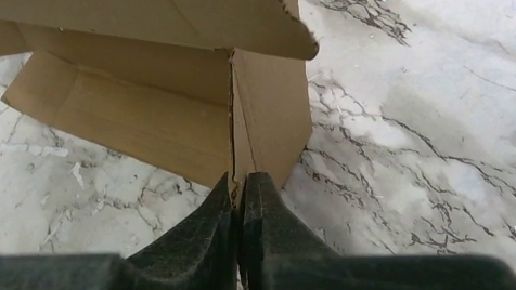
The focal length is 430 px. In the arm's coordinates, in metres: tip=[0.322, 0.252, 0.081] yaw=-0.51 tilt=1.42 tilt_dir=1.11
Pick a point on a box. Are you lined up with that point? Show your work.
Box: pixel (162, 87)
Where the gripper would land if lowered straight down: (291, 232)
Gap right in the picture ≈ -0.069 m
Gap up in the picture ≈ 0.088 m
Picture right, in the arm's axes = (cos(yaw), sin(yaw)) = (cos(-0.51), sin(-0.51)) = (0.873, -0.488)
Picture up, in the arm's axes = (-sin(yaw), cos(yaw)) = (0.488, 0.873)
Move = gap right × picture right + gap up × picture up = -0.069 × (0.873, -0.488) + 0.088 × (0.488, 0.873) = (-0.017, 0.110) m
Target = tip + move = (0.322, 0.252) + (-0.017, 0.110) = (0.305, 0.362) m
Length of the move = √((-0.017)² + 0.110²) = 0.111 m
Lined up (within 0.02 m)? 0.111 ≥ 0.02, so no
